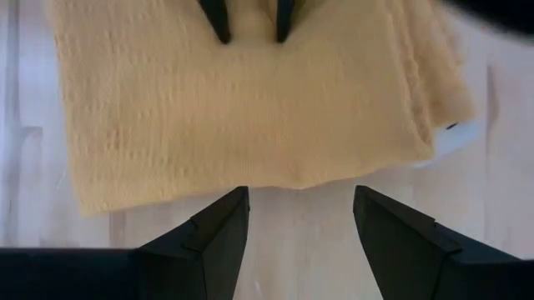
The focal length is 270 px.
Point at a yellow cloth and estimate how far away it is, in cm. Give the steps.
Location: (201, 116)
Edge pixels: (65, 107), (456, 60)
Apparent size = √((456 − 65)² + (107 − 60)²) = 394 px
Physical size ≈ 26.5 cm
Depth = focal length × physical size ÷ apparent size = 270 × 26.5 ÷ 394 = 18.2 cm
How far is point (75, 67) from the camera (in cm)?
18.8
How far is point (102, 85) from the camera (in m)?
0.19
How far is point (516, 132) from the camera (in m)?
0.17
